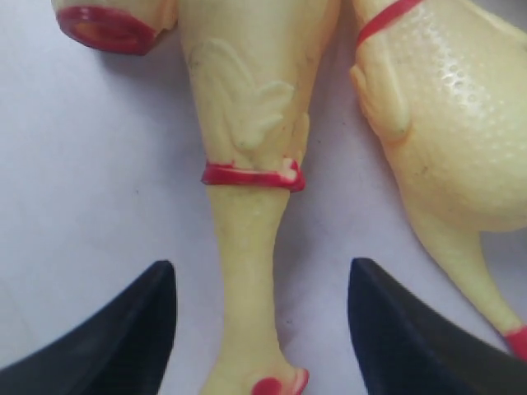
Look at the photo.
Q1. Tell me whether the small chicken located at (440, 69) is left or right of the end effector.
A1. Right, judging by the image.

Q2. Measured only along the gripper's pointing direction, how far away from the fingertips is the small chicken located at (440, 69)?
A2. 87 mm ahead.

